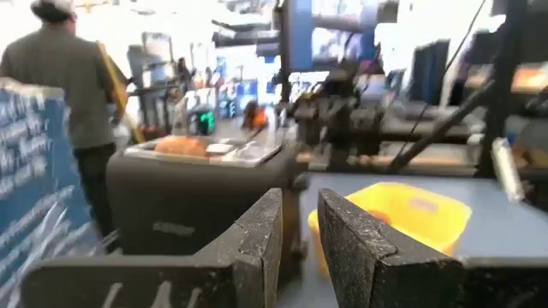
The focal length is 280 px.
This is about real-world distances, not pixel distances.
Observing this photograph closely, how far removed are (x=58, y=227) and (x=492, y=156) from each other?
82.3 centimetres

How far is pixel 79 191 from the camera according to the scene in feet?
0.41

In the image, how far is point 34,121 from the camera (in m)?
0.10

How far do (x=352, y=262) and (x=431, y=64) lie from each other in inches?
204.66

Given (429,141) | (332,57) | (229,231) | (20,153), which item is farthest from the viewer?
(332,57)

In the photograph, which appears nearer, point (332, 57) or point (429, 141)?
point (429, 141)

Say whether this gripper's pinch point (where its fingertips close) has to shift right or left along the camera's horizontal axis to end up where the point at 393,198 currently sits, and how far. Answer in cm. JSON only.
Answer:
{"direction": "right", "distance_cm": 19.3}

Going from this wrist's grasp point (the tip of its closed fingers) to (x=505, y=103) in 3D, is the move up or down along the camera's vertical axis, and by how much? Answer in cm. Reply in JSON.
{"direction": "up", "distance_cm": 14.4}

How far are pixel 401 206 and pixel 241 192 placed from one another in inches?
12.28

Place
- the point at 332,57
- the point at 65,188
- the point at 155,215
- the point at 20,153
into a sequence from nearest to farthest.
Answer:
the point at 20,153
the point at 65,188
the point at 155,215
the point at 332,57

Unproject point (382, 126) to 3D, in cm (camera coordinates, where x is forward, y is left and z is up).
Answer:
(105.1, -40.2, 11.8)

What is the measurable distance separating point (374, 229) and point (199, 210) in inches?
10.25

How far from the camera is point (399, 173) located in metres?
0.74

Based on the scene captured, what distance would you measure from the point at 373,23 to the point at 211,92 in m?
3.88

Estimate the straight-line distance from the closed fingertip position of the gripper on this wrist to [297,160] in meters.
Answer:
0.25

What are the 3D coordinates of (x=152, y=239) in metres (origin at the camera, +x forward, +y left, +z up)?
(0.341, 0.152, -0.101)

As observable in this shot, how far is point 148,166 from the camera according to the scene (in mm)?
324

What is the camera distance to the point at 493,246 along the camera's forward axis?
0.42m

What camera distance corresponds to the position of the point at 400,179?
2.315 ft

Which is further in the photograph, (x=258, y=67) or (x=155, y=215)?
(x=258, y=67)

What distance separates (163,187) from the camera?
31.7 centimetres

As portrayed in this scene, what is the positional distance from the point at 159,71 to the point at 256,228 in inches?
189.78

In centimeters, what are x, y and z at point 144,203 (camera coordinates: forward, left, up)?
(33.3, 15.9, -5.5)

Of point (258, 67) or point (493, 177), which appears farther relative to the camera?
point (258, 67)

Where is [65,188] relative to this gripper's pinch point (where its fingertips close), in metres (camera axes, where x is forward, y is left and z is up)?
(0.006, 0.099, 0.006)

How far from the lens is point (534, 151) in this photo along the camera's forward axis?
44.71 inches

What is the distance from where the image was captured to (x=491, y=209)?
531 mm
